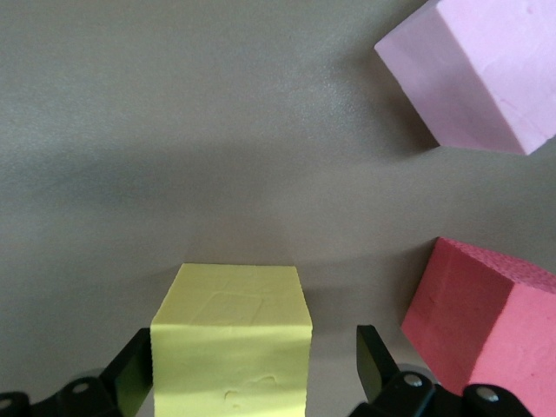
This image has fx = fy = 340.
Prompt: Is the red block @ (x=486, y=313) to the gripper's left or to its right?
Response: Right.

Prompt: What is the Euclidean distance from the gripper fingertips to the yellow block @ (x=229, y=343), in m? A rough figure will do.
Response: 0.04 m.

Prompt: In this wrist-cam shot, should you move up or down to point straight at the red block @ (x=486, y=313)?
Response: Up.

